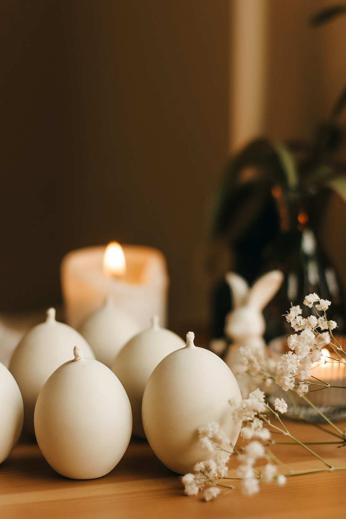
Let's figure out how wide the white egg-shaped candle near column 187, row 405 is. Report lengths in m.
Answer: 0.047 m
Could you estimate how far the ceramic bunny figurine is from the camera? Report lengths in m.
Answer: 0.508 m
